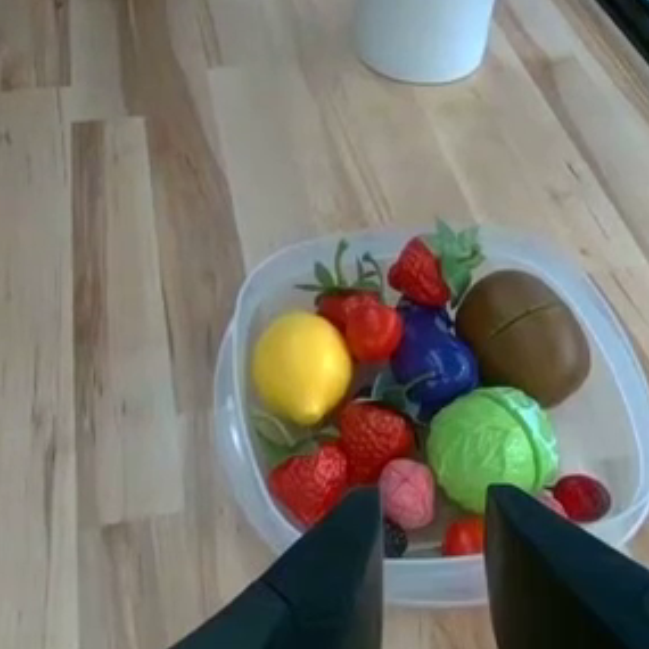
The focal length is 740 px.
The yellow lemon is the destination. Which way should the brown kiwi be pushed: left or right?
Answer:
left
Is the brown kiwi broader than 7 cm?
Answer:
no
